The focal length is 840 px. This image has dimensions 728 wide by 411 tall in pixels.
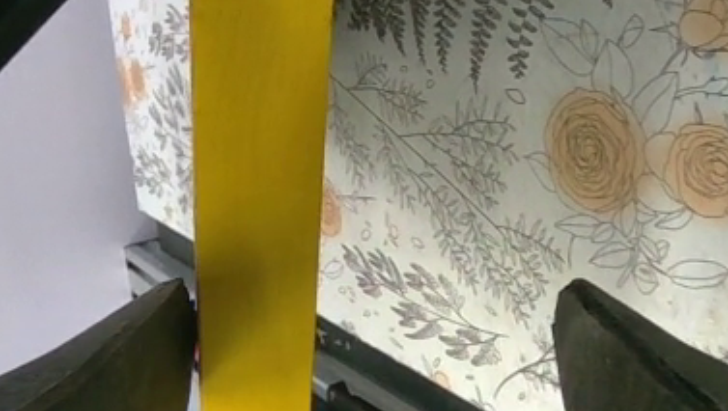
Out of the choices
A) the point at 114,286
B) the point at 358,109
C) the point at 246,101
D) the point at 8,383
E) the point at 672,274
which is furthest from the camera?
the point at 114,286

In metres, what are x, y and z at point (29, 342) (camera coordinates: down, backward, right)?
(0.114, -0.697, -0.277)

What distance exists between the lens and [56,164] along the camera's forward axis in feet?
2.234

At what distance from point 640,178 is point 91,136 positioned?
1.790 feet

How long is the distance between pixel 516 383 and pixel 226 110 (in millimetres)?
220

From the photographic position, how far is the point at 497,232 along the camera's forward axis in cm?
30.2

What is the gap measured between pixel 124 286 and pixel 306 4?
0.658 metres

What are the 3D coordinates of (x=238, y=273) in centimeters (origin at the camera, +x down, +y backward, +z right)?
(1.1, -13.3, -2.0)

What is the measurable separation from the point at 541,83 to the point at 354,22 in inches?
4.31

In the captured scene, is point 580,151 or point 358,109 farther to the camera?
point 358,109

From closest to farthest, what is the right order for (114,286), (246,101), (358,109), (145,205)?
(246,101)
(358,109)
(145,205)
(114,286)

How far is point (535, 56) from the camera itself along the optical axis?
26.7 centimetres

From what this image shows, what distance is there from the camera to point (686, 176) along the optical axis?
0.752ft

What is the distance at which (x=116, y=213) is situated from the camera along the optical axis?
2.355 feet

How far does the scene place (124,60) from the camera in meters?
0.617

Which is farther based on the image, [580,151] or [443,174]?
[443,174]

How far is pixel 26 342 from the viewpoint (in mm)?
695

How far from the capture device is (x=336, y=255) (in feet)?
1.331

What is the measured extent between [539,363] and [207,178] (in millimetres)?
203

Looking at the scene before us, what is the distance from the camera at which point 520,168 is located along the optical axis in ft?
0.932

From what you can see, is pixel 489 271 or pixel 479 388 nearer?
pixel 489 271

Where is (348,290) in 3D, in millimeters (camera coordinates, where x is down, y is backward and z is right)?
(41, -405, -7)

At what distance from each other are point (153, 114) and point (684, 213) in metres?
0.432
